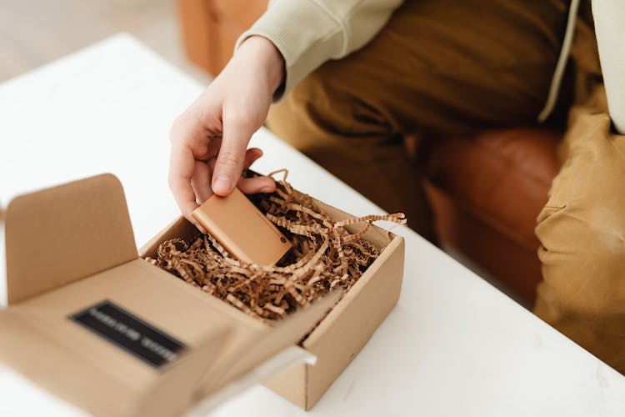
The box lid flap at pixel [65, 234] and the point at [142, 170] sit about 0.28 m from each other.
Between the box lid flap at pixel [65, 234] and the point at [447, 294], the lens is nearest to the box lid flap at pixel [65, 234].
Along the camera's viewing axis, the point at [137, 177] is 0.97 m out.
As the crow flies, the point at [137, 177] to the point at [447, 294] is 0.35 m.
From the viewpoint of this photo, the point at [142, 170] is 0.98 m away.
